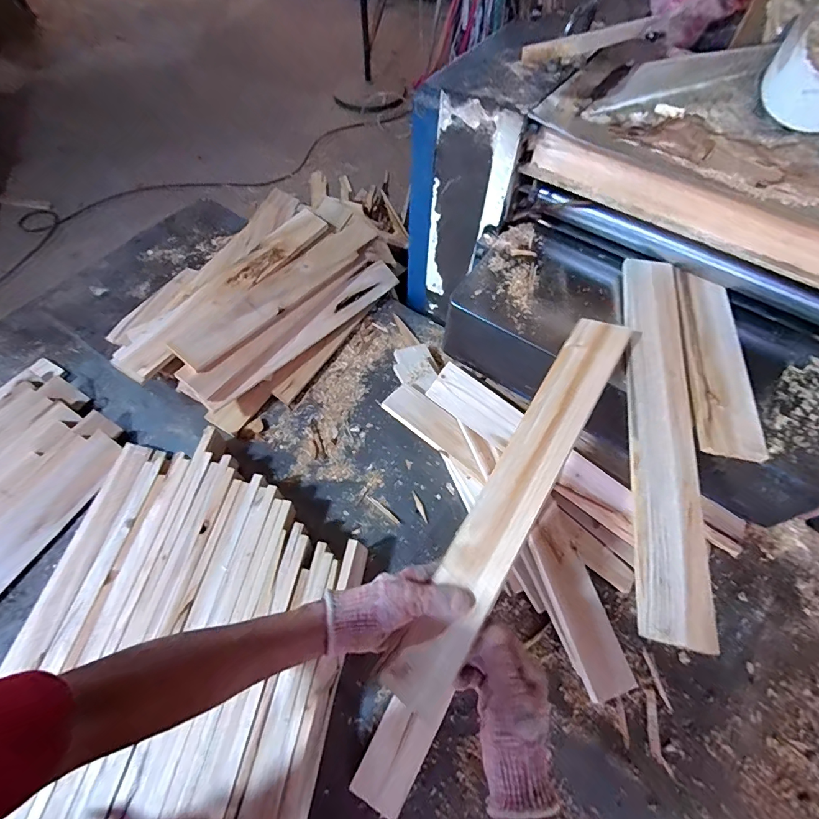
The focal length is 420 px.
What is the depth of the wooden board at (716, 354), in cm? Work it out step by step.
Opposite edges: (691, 274), (735, 459)
Actual size ≈ 25.4 cm
Size in pixels = √((735 − 691)² + (459 − 274)²) = 190 px
Depth = focal length × actual size / size in pixels = 420 × 25.4 / 190 = 56.1 cm
